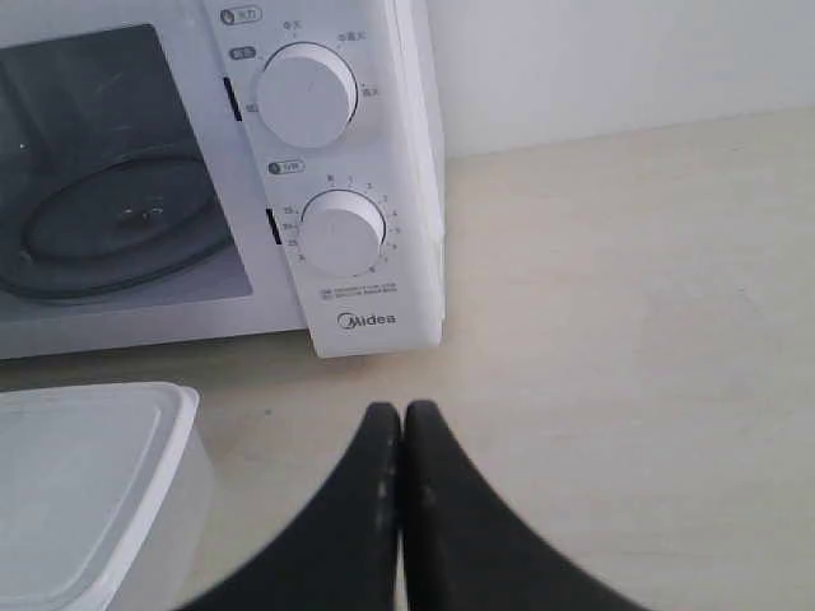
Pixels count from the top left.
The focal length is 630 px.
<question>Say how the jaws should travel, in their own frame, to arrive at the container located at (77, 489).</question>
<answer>About 15.1cm left, 12.3cm down and 14.3cm forward.</answer>
